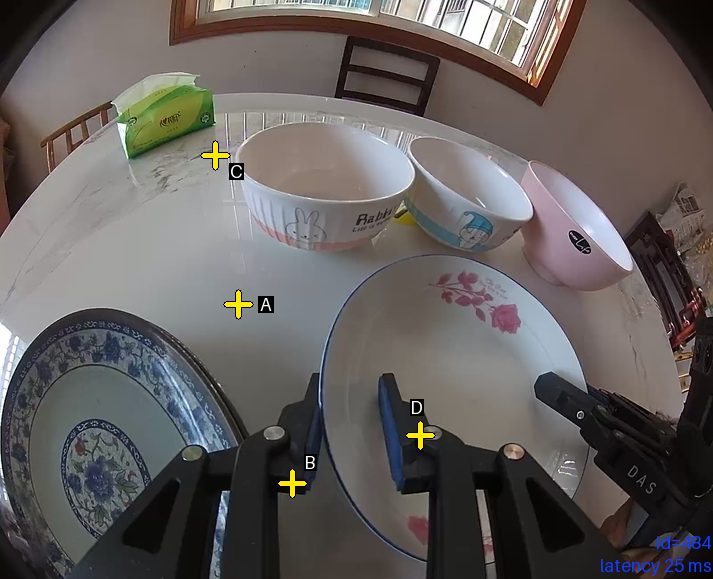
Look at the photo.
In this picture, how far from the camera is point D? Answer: ~77 millimeters.
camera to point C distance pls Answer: ~245 millimeters.
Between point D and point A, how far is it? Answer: ~129 millimeters.
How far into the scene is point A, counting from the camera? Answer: ~158 millimeters.
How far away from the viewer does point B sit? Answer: ~66 millimeters.
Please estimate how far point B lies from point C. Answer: ~316 millimeters.
